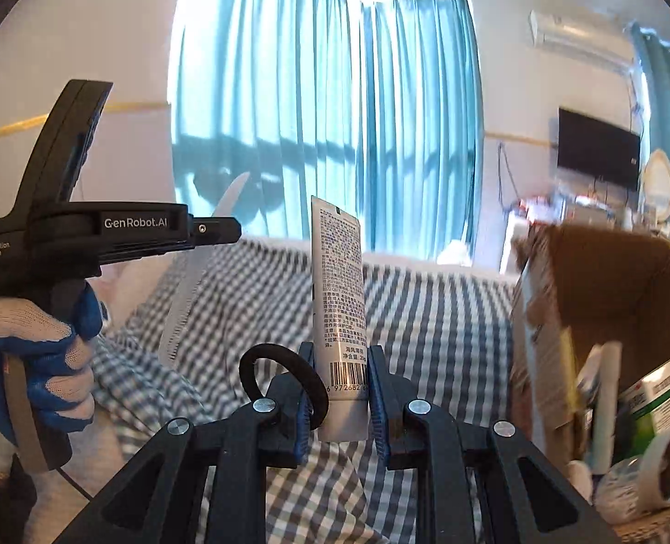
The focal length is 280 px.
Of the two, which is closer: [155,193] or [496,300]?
[496,300]

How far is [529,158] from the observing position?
1.55 m

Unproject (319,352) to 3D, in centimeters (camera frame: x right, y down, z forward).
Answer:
(-0.6, 3.0, 10.3)

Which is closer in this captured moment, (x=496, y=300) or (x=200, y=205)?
(x=496, y=300)

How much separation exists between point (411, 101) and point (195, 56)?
65.34 inches

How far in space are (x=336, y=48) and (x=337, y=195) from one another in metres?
1.18

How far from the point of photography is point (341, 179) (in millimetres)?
2082

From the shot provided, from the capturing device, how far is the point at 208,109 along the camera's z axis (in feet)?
3.05

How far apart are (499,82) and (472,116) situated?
14.55 inches

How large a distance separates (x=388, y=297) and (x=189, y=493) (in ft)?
1.28

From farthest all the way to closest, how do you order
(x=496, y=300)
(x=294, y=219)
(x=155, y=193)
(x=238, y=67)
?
(x=294, y=219) → (x=238, y=67) → (x=155, y=193) → (x=496, y=300)

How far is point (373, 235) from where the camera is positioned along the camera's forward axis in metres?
2.43

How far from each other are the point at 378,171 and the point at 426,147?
0.45 m

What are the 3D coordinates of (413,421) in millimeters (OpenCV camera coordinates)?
(23, 44, 73)

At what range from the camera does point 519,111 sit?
146.2cm

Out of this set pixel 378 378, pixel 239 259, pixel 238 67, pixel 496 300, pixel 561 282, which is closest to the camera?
pixel 378 378

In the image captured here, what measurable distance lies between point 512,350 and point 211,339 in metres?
0.43

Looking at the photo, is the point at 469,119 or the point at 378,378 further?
the point at 469,119

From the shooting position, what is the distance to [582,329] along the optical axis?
0.26 metres

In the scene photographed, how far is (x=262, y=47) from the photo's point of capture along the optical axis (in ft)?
3.40

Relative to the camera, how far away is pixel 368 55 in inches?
70.78

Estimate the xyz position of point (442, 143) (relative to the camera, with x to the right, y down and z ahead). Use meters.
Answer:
(0.802, -0.976, 1.890)

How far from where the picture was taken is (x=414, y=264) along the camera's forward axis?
506 millimetres
